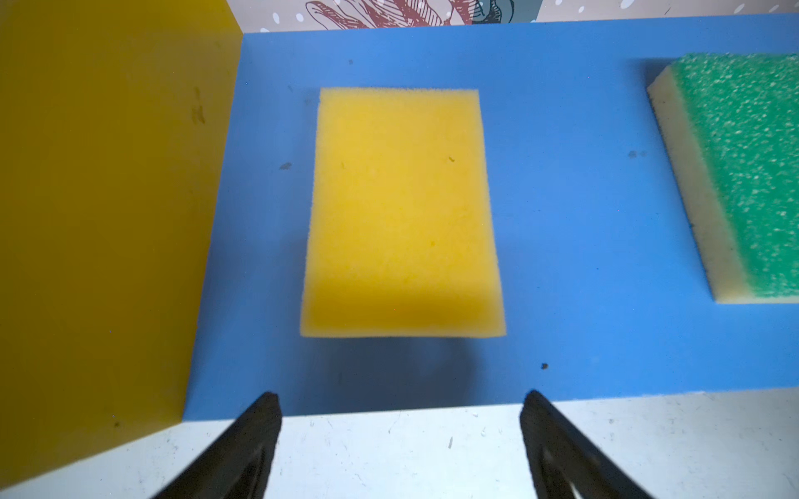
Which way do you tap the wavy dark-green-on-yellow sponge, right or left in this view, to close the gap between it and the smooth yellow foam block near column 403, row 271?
Left.

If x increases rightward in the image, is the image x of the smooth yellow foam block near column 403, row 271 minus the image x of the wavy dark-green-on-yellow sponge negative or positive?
Negative.

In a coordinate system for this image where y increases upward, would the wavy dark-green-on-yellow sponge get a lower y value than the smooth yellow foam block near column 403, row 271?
No.

